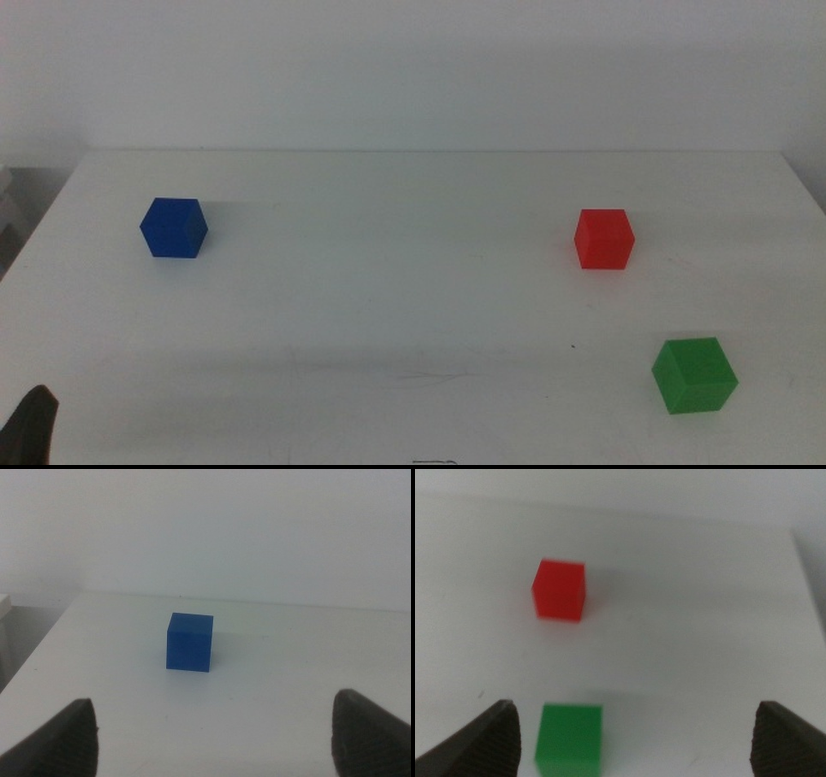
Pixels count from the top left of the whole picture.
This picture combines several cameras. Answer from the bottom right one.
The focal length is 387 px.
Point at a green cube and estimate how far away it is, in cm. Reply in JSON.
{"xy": [569, 738], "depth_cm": 30.0}
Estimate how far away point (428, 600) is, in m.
0.437
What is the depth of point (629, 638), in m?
0.429
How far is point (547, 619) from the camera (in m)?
0.437
